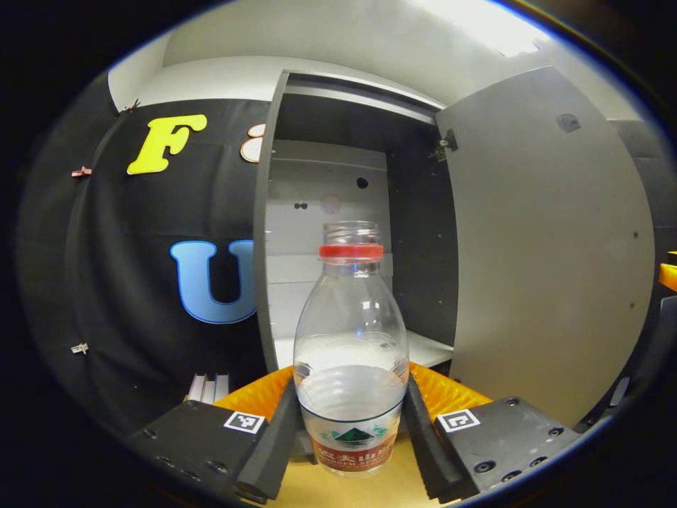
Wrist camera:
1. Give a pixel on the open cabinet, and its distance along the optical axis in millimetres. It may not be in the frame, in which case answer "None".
329,212, 614 mm
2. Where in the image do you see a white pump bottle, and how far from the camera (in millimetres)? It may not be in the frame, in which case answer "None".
None
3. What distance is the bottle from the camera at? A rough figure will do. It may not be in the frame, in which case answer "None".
Approx. 89 mm.
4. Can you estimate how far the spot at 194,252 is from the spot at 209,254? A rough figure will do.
Approx. 54 mm.
